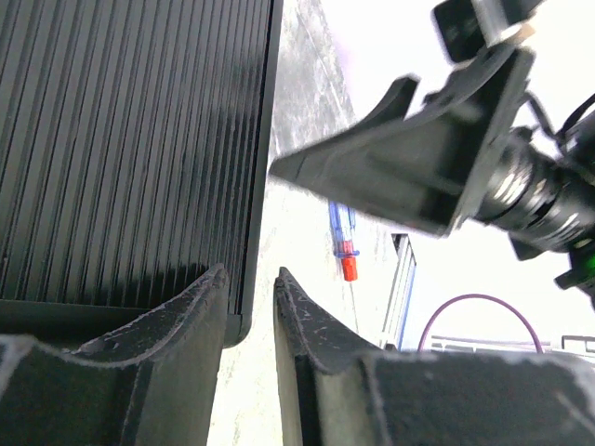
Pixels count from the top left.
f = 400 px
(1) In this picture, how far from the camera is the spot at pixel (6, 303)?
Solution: About 10.3 cm.
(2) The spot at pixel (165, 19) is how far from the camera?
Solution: About 14.8 cm.
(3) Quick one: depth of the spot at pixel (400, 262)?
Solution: About 64.0 cm.
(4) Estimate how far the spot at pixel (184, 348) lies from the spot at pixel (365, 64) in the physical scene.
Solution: About 47.1 cm.
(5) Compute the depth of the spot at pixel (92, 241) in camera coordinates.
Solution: About 12.2 cm.
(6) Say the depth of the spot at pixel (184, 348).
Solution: About 8.3 cm.
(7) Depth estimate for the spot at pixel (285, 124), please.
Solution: About 33.1 cm.
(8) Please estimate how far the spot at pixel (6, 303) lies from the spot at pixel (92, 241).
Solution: About 2.9 cm.
